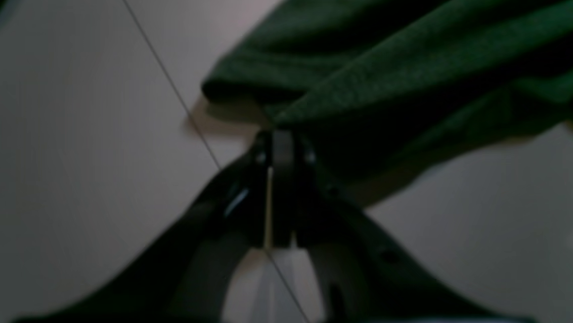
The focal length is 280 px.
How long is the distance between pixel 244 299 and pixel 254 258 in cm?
2.4

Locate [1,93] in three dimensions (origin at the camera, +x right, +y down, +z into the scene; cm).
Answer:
(-20.4, -4.8, 19.0)

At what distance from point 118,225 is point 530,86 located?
256 mm

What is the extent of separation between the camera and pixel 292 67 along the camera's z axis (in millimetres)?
165

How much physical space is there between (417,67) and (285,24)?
7.9 centimetres

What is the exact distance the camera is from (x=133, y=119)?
0.182m

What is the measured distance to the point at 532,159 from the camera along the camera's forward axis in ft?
0.541

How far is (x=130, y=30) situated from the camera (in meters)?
0.193

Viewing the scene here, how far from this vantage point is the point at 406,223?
162 millimetres

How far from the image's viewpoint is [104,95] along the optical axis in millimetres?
186

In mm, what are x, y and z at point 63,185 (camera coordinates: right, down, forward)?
(-148, 16, 177)

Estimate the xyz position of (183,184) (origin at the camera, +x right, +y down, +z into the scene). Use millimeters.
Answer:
(-66, 15, 173)

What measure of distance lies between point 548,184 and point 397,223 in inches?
3.60

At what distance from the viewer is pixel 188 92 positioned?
18.4 centimetres

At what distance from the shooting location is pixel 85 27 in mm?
195

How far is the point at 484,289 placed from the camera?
0.154m

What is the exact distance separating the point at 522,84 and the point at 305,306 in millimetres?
175

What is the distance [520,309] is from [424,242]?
0.203 ft
